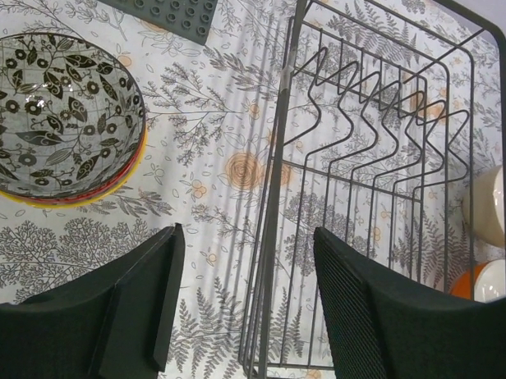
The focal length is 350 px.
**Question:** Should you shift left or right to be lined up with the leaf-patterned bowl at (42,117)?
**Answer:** left

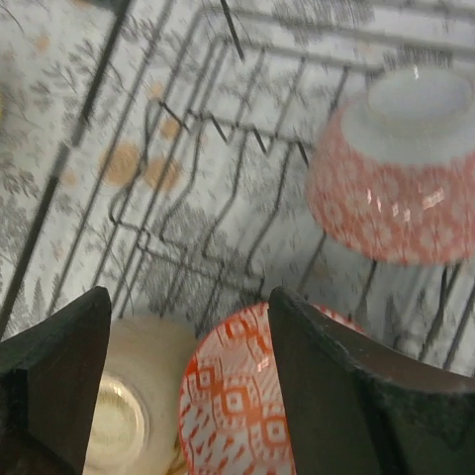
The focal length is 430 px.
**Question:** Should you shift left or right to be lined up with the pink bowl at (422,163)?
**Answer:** right

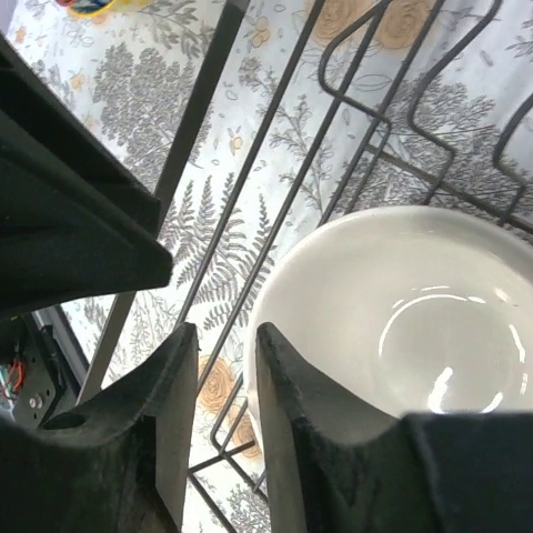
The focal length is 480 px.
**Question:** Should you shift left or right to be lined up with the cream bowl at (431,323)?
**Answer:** right

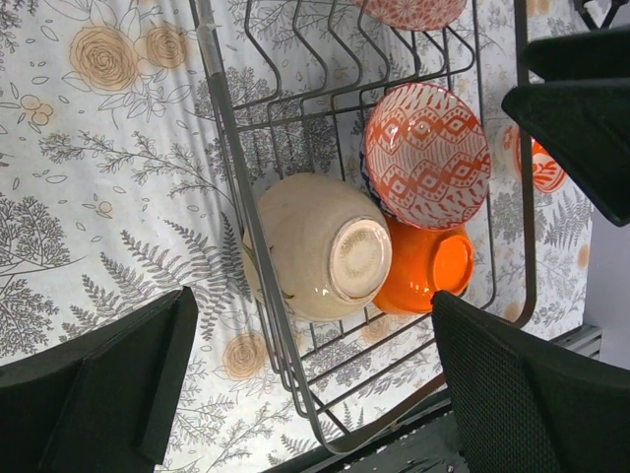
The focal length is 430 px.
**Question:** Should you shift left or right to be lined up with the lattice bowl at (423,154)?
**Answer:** right

